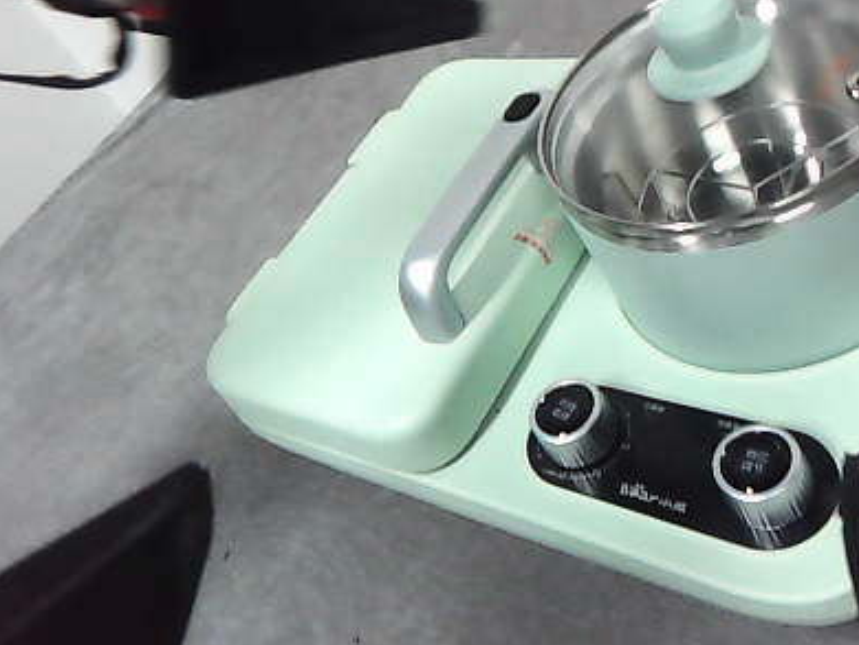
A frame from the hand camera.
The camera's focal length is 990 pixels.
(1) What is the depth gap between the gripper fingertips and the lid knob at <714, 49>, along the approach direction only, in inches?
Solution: About 10.6 inches along the axis.
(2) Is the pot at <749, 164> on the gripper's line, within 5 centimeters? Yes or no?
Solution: No.
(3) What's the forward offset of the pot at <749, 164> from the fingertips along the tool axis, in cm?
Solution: Close to 28.2 centimeters.
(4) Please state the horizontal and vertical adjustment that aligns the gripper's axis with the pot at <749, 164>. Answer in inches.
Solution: Go 3.6 inches right and 1.5 inches down.
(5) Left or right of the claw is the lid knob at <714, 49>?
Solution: Should be right.
